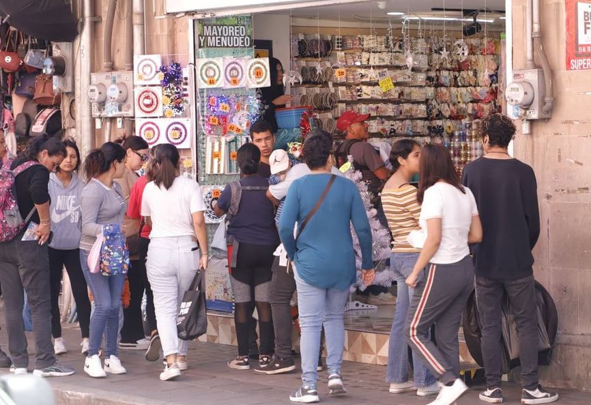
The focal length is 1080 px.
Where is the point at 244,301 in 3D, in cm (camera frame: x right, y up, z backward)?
(-44, -85, -928)

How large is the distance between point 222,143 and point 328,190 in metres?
3.70

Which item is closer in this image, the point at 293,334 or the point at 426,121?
the point at 293,334

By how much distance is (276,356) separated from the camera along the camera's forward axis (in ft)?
29.8

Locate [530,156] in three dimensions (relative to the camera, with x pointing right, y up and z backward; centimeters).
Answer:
(188, 37, -865)

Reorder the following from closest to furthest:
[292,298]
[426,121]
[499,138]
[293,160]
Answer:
[499,138] → [292,298] → [293,160] → [426,121]

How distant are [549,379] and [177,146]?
15.6ft

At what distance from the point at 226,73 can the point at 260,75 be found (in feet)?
1.17

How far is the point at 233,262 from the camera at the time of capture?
920 centimetres

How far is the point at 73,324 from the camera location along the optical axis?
11.8 metres

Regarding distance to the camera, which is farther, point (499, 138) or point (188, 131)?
point (188, 131)

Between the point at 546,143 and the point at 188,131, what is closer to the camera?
the point at 546,143

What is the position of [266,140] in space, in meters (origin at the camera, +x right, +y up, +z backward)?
(-0.25, 0.54, -9.45)

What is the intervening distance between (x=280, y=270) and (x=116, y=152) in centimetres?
171

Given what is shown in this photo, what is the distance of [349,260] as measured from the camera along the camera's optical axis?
7860 millimetres

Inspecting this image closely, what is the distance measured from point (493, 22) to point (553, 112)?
5194mm

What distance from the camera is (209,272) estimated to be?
1108cm

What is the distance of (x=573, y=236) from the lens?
8.37 m

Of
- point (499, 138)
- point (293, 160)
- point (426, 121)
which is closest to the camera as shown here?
point (499, 138)

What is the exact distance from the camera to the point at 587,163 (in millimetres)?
8270

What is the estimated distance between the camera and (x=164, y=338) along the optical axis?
28.8 feet

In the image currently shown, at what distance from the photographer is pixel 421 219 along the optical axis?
24.0 feet

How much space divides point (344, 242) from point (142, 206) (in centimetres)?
194
